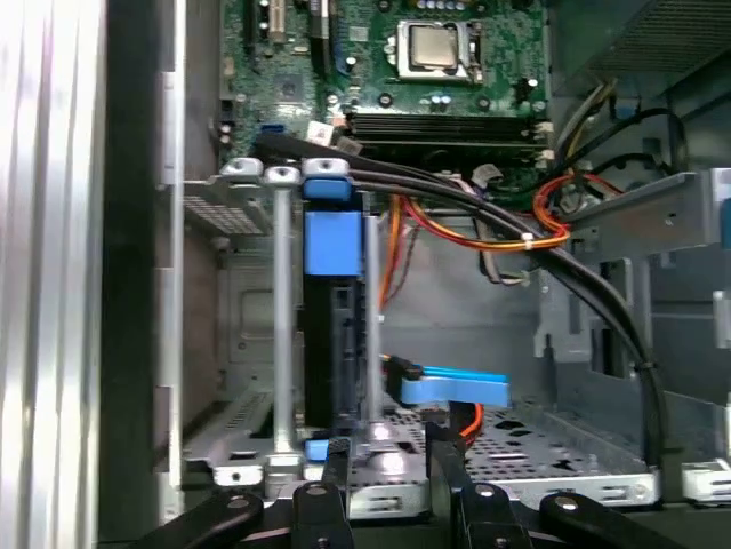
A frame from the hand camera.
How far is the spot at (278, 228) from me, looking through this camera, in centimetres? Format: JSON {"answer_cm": 18.7}
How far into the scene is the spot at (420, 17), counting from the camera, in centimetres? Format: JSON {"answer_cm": 33.9}
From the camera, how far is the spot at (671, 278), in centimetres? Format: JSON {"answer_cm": 28.0}
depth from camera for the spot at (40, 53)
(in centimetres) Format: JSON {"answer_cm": 15.3}
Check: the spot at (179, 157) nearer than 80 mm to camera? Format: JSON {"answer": false}
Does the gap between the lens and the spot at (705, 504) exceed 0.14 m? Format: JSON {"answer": true}
